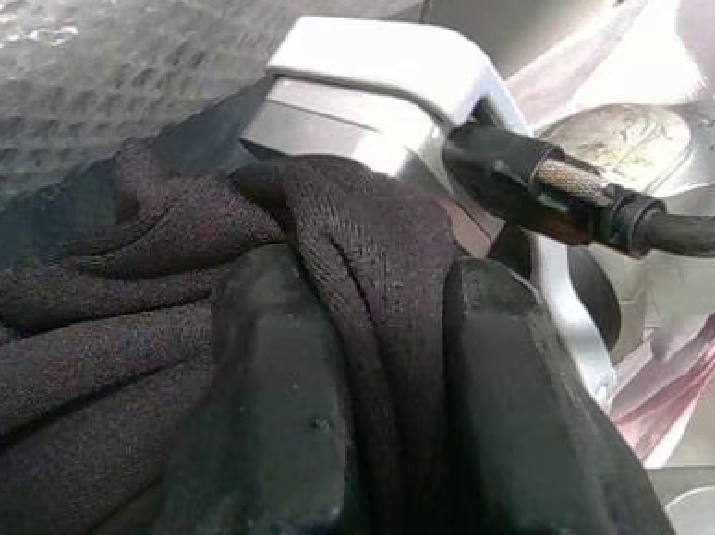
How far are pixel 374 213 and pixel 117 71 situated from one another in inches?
3.29

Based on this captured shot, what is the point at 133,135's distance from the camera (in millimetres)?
178

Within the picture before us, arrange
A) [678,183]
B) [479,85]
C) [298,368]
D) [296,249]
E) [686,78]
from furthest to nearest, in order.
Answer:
[686,78] → [678,183] → [479,85] → [296,249] → [298,368]

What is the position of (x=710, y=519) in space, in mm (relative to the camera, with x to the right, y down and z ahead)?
(132, 94, 298)

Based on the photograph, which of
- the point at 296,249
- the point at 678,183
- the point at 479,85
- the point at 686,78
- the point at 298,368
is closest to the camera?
the point at 298,368

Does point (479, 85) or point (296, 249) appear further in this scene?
point (479, 85)

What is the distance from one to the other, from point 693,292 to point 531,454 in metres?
0.157

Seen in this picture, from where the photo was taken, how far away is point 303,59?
0.459 feet

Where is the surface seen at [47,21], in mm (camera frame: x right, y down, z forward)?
(-52, -41, 119)

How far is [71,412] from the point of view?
10.1cm

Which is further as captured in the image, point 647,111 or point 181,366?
point 647,111

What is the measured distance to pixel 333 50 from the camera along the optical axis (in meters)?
0.135

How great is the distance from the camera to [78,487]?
97 mm

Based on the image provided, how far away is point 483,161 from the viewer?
106 mm

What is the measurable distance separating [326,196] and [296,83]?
0.059 m

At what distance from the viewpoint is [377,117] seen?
11.9 cm

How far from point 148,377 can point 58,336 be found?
15 millimetres

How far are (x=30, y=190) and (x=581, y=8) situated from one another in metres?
0.381

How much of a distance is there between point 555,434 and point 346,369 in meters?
0.020

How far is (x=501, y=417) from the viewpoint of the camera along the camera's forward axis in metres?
0.065

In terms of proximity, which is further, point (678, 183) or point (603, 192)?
point (678, 183)

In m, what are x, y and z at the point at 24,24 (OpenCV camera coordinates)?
(-0.054, -0.039, 0.116)

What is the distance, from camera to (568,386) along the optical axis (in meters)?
0.070
